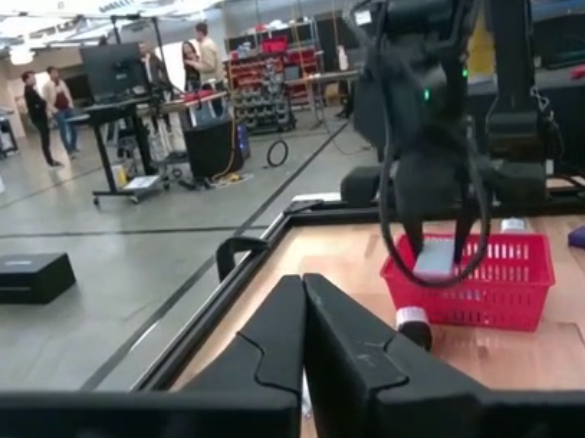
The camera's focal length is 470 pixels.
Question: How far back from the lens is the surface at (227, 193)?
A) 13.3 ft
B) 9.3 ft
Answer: A)

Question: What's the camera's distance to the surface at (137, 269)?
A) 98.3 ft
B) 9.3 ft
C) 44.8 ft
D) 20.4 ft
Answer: B)

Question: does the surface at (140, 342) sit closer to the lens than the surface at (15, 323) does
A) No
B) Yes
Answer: B)

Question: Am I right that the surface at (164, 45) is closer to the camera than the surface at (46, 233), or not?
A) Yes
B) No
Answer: B)

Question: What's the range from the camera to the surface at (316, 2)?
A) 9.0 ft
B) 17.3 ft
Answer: B)

